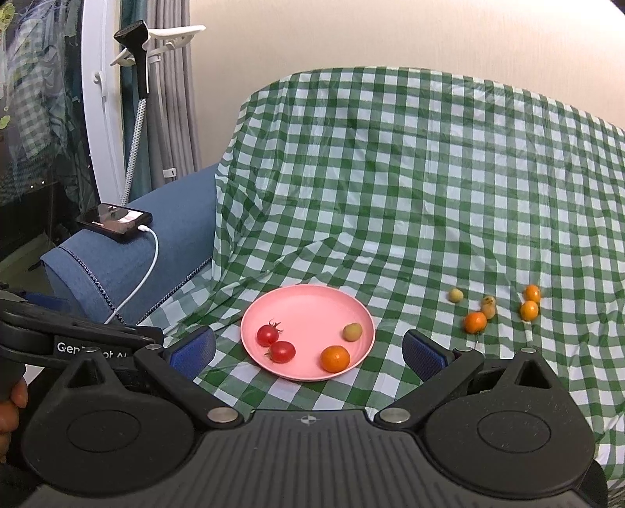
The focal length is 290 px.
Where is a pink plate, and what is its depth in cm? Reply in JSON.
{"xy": [309, 305], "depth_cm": 49.6}
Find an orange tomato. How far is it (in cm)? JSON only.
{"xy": [335, 358], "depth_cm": 36.8}
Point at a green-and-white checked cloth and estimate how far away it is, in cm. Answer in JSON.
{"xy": [410, 188], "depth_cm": 65.7}
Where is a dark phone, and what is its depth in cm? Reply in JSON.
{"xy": [114, 217], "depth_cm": 41.1}
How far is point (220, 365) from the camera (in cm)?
38.3
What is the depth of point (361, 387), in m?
0.360
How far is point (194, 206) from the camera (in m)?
0.530
